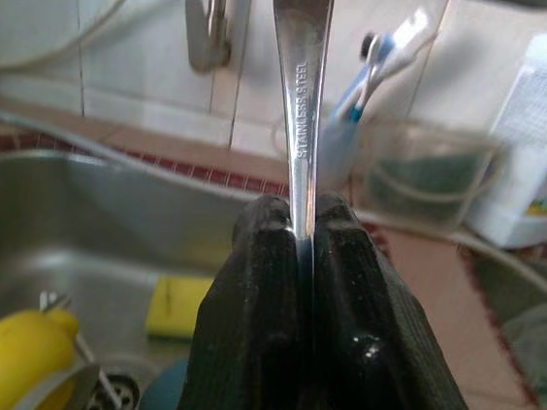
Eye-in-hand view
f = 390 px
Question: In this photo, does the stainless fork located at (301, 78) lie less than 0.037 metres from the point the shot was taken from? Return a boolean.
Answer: False

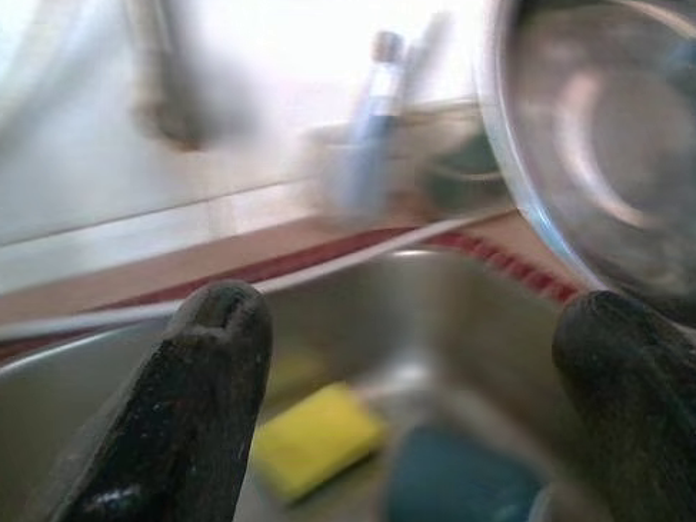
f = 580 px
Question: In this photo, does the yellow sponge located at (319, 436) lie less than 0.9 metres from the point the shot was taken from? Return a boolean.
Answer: True

